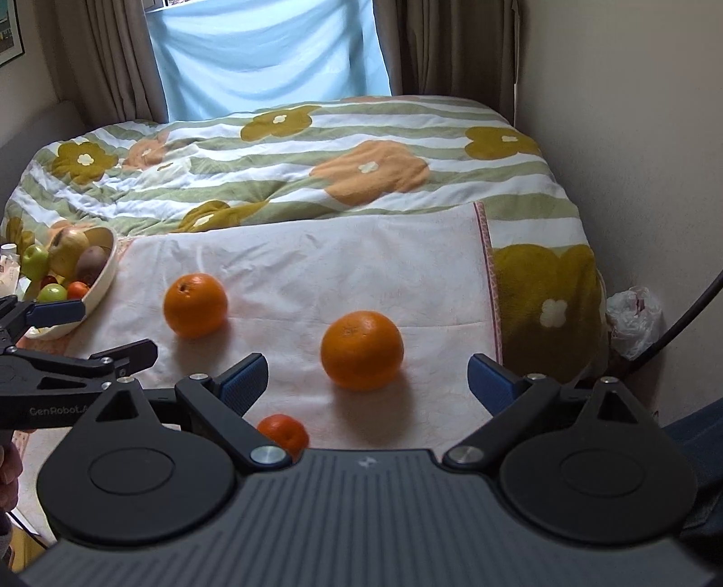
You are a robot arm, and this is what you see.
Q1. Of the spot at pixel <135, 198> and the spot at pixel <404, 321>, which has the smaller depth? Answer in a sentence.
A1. The spot at pixel <404, 321> is in front.

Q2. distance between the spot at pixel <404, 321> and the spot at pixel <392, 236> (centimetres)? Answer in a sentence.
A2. I get 10.7 cm.

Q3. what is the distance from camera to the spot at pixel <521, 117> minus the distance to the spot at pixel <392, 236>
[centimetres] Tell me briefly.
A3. 78.7 cm behind.

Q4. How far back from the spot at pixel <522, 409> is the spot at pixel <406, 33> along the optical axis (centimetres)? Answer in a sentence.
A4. My estimate is 102.9 cm.

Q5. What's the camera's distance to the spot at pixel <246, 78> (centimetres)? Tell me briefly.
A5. About 132.5 cm from the camera.

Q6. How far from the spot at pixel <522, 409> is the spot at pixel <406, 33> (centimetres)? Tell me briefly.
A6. Approximately 145.9 cm.

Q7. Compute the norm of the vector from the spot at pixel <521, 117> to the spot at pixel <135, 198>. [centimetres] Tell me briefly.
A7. Roughly 143.2 cm in a straight line.

